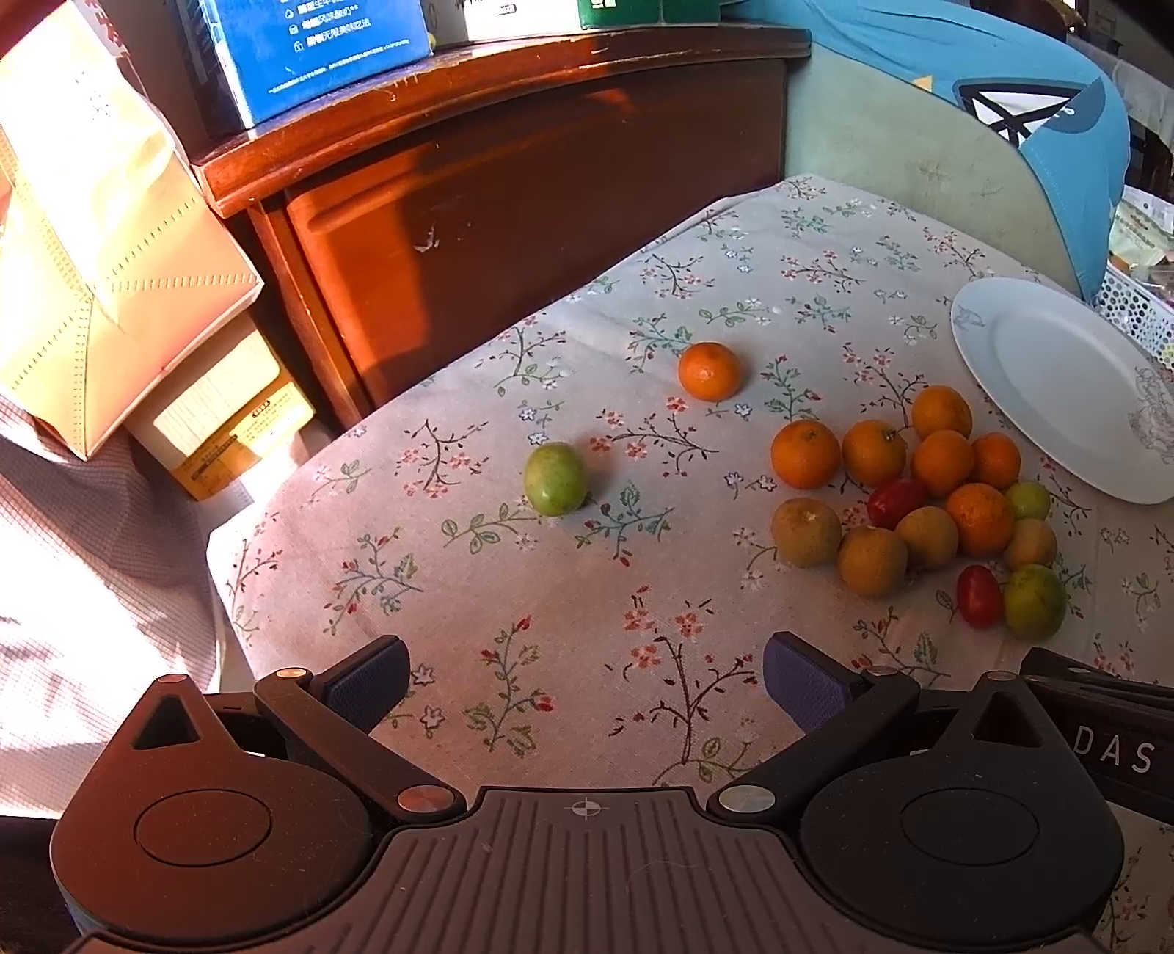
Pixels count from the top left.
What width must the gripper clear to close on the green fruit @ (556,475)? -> 2.7 centimeters.
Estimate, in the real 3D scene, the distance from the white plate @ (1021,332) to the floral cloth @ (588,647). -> 35.0 centimeters.
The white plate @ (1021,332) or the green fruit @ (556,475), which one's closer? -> The green fruit.
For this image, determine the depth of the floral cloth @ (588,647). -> 20.0 centimeters.
